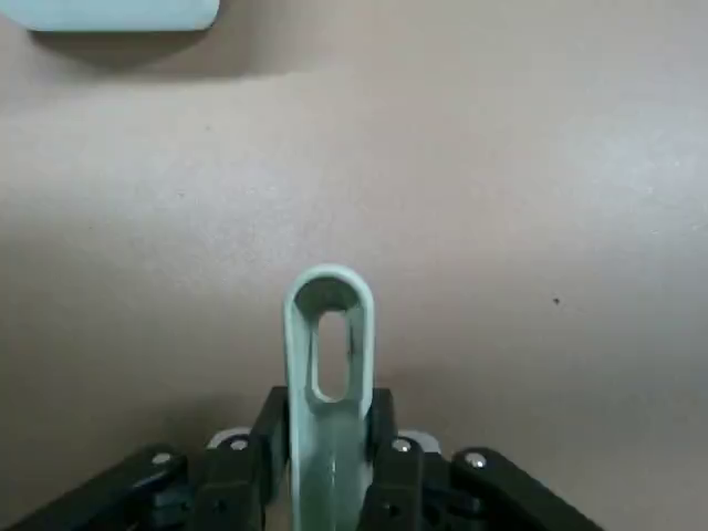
Of the pair the spot at pixel (194, 321) and the spot at pixel (81, 47), the one farther out is the spot at pixel (81, 47).
The photo places the spot at pixel (23, 344) at a depth of 9.6 inches.
From the viewpoint, the spot at pixel (530, 154) is farther than the spot at pixel (631, 511) by approximately 1.7 inches.
The camera sees the spot at pixel (511, 319) at a depth of 9.6 inches.
The spot at pixel (379, 177) appears at a camera distance of 10.4 inches.
The straight-line distance between the spot at pixel (194, 321) and the spot at pixel (511, 319) is 7.1 inches.
